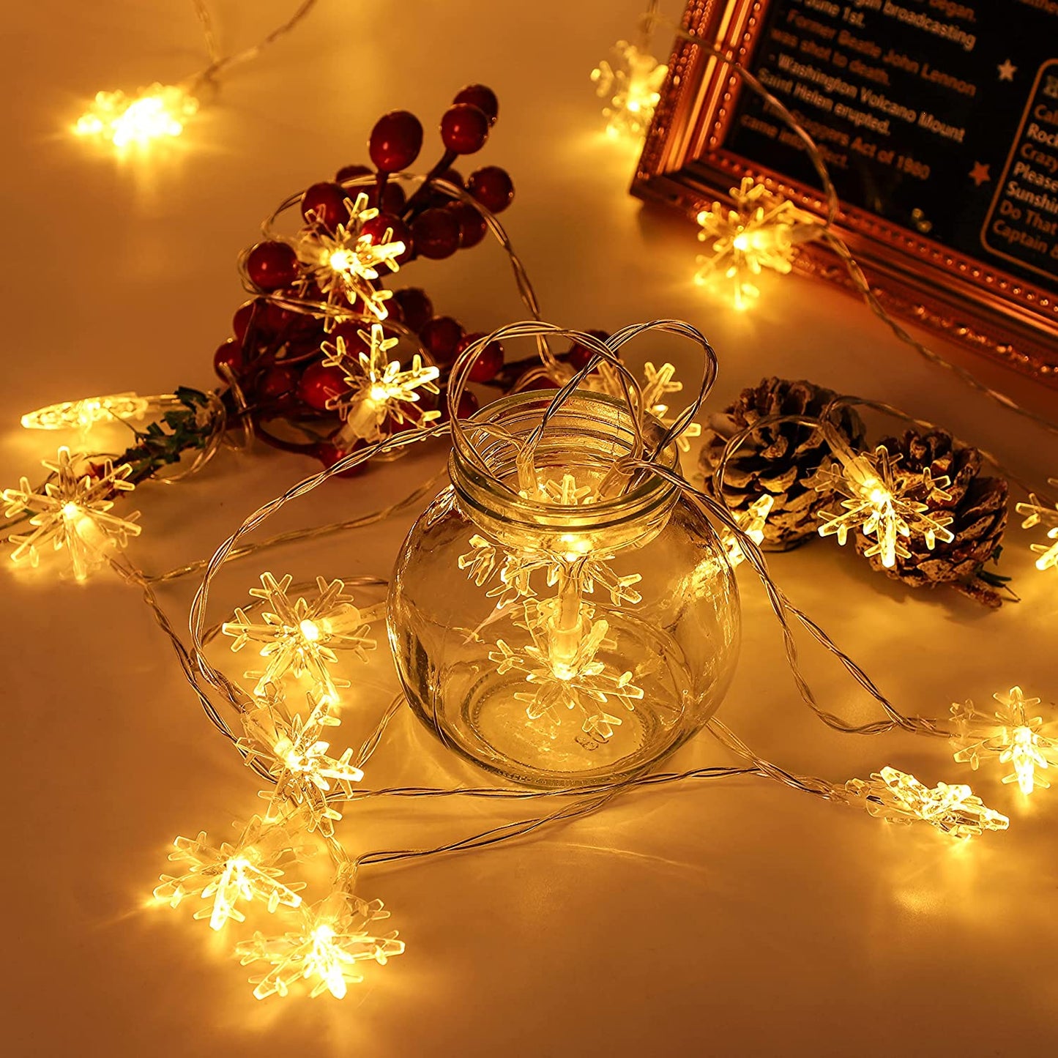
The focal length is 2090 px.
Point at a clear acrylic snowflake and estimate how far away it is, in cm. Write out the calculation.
Position in the image: (549, 560)
Opposite edges: (458, 560), (640, 575)
Size in the image = sqrt((640 - 458)^2 + (575 - 560)^2) = 183 px
Real size: about 4.6 cm
Distance from the camera = focal length * real size / size in the image = 2090 * 4.6 / 183 = 52.5 cm
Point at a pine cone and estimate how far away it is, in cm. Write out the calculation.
Position in the image: (966, 512)
Opposite edges: (939, 430), (964, 592)
Size in the image = sqrt((964 - 939)^2 + (592 - 430)^2) = 164 px
Real size: about 4.7 cm
Distance from the camera = focal length * real size / size in the image = 2090 * 4.7 / 164 = 59.9 cm
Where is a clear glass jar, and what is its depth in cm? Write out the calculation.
Position in the image: (562, 602)
Opposite edges: (530, 392), (591, 783)
Size in the image = sqrt((591 - 530)^2 + (783 - 392)^2) = 396 px
Real size: about 10.2 cm
Distance from the camera = focal length * real size / size in the image = 2090 * 10.2 / 396 = 53.8 cm
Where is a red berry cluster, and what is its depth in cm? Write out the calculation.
Position in the image: (411, 221)
Opposite edges: (255, 427), (493, 94)
Size in the image = sqrt((493 - 255)^2 + (427 - 94)^2) = 409 px
Real size: about 12.5 cm
Distance from the camera = focal length * real size / size in the image = 2090 * 12.5 / 409 = 63.9 cm
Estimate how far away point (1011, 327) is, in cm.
68.6
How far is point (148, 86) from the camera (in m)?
0.825
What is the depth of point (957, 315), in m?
0.696
